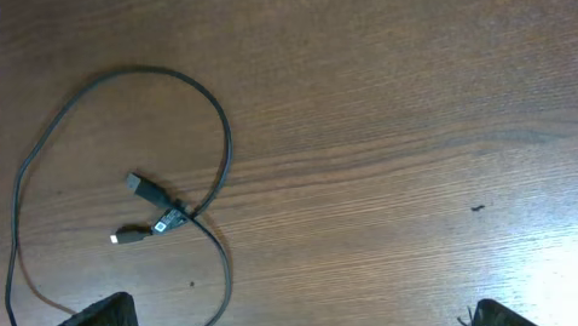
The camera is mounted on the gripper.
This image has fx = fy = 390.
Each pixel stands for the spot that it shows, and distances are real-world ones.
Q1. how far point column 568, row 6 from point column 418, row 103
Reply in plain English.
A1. Best guess: 0.118 metres.

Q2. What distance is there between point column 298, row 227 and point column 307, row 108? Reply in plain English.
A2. About 0.099 metres, straight-line.

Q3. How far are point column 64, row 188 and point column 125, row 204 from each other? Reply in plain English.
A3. Somewhere around 0.062 metres.

